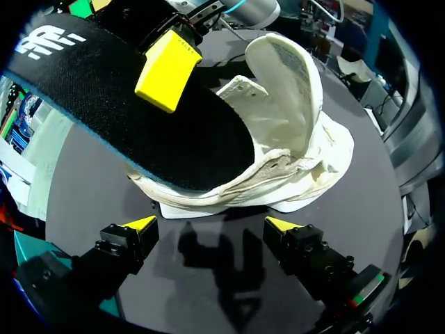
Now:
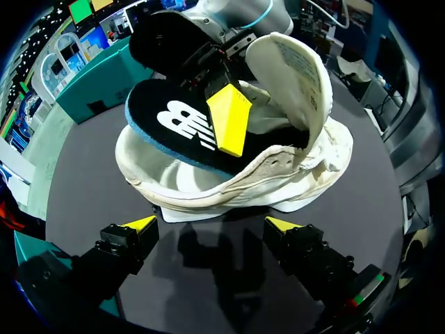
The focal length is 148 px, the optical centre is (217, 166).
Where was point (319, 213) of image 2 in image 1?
[319, 214]
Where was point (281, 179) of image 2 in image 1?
[279, 180]
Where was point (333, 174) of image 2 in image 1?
[332, 175]
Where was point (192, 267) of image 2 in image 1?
[192, 267]
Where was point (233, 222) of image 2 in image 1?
[233, 221]
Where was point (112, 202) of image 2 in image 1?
[112, 202]
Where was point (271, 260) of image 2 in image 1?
[271, 260]
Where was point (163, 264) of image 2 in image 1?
[163, 264]
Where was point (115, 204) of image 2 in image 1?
[115, 205]
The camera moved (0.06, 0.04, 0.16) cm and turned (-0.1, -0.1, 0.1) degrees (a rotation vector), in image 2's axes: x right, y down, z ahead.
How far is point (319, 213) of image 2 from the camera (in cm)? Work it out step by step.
In image 1: (319, 214)
Lens distortion: too large to triangulate
Depth by eye ~ 15.7 cm
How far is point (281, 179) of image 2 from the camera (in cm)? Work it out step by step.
In image 1: (279, 180)
Lens distortion: too large to triangulate
Depth by eye ~ 10.2 cm
